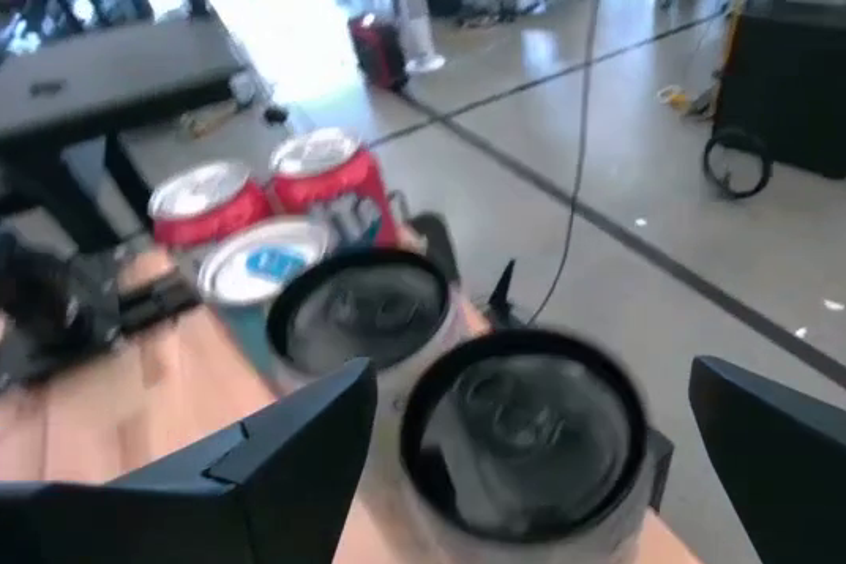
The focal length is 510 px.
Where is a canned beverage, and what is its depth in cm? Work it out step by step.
Location: (209, 203)
Edges: (161, 243), (250, 171)
Size in the image = sqrt((250 - 161)^2 + (243 - 171)^2) = 114 px
Real size ≈ 6.2 cm
Distance from the camera = focal length * real size / size in the image = 510 * 6.2 / 114 = 27.7 cm
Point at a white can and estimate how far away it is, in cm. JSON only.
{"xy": [371, 307], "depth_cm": 14.9}
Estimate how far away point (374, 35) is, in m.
3.23
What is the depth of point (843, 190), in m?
2.06
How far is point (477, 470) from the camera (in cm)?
10.8
